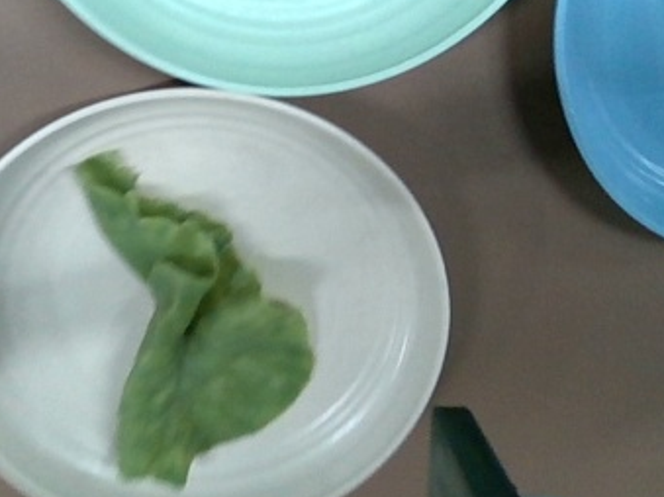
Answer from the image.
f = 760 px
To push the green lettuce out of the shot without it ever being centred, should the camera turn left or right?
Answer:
Right
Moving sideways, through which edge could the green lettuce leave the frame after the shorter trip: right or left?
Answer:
Left
